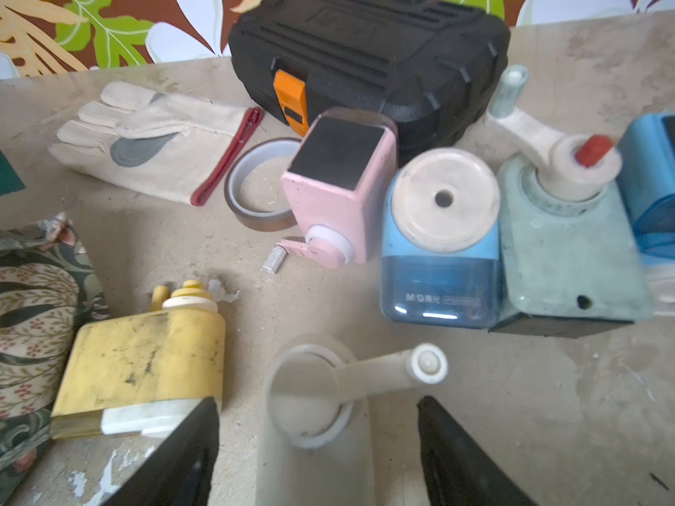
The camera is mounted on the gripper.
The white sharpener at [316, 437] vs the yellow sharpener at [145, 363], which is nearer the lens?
white sharpener
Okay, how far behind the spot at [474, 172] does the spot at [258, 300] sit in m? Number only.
0.07
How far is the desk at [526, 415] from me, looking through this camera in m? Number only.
0.16
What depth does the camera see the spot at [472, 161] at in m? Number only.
0.14
